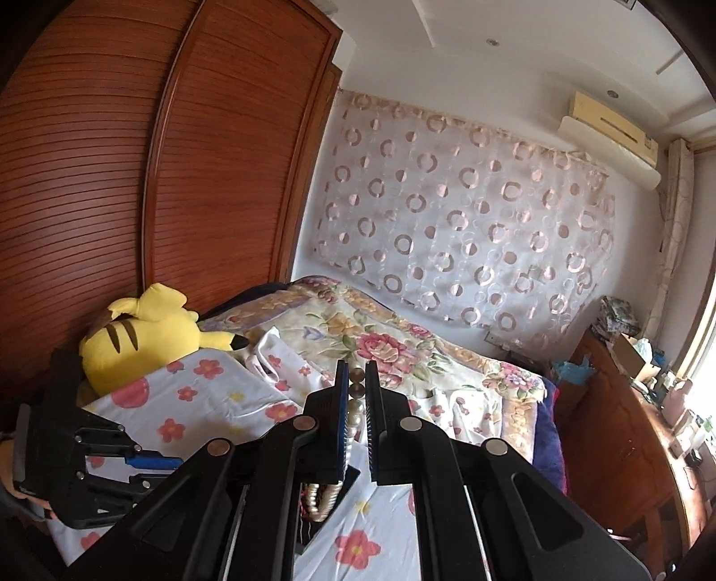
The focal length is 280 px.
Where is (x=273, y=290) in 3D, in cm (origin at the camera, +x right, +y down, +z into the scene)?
(-40.7, -5.5, 131.7)

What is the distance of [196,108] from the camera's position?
1.952 ft

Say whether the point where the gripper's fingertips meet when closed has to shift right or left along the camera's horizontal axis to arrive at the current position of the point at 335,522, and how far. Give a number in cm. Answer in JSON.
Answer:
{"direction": "left", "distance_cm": 2.8}

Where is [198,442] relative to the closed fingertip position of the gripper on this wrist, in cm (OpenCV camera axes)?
(-22.9, 16.7, 18.2)

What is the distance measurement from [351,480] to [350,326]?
950mm

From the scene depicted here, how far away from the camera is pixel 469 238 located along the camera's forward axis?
1.801 metres

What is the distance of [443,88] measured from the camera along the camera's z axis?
1527 millimetres

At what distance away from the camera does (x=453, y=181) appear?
67.99 inches

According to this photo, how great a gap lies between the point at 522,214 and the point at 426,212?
70.4 centimetres

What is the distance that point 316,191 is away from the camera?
2.178 m

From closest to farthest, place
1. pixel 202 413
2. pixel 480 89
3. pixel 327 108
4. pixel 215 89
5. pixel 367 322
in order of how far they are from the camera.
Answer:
pixel 202 413 → pixel 215 89 → pixel 367 322 → pixel 480 89 → pixel 327 108

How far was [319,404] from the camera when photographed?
89 mm

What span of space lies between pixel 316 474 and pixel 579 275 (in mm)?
2140

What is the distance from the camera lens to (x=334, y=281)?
151.1 cm

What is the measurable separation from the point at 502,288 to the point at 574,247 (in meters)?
0.644

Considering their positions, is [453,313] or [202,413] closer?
[202,413]

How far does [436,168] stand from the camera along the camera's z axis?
5.727 ft

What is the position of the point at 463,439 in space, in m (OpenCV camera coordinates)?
(0.339, 0.437, 0.752)

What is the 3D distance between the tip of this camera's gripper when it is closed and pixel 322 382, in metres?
0.705

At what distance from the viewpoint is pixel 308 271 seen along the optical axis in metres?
2.423

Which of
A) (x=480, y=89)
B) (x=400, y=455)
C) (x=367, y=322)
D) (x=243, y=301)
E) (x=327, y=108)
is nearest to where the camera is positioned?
(x=400, y=455)

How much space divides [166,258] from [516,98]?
2293 mm

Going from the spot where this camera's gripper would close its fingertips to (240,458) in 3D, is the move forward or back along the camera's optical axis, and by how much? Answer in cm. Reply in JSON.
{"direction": "back", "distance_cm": 6.7}

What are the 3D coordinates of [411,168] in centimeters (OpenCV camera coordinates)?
(40.4, -97.1, 181.8)

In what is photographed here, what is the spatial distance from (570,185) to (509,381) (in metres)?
1.424

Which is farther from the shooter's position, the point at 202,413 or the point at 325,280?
the point at 325,280
